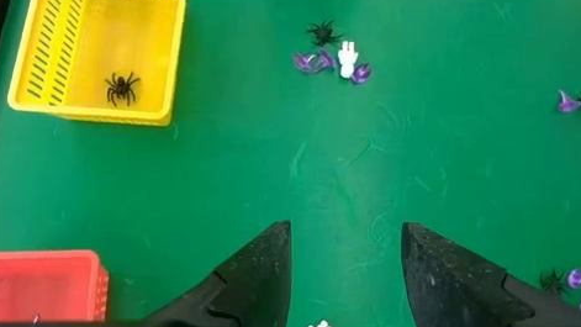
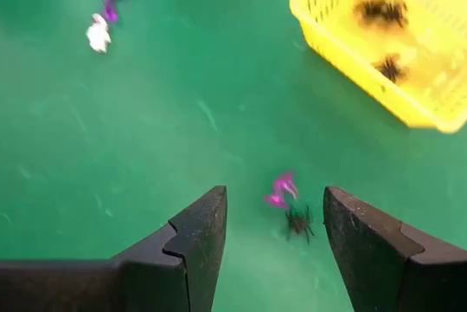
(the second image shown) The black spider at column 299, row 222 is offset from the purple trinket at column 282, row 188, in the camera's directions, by 1.5 centimeters right, 2.9 centimeters down and 0.6 centimeters back.
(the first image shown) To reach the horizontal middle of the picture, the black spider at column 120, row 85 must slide right.
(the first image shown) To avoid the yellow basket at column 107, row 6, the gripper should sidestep right.
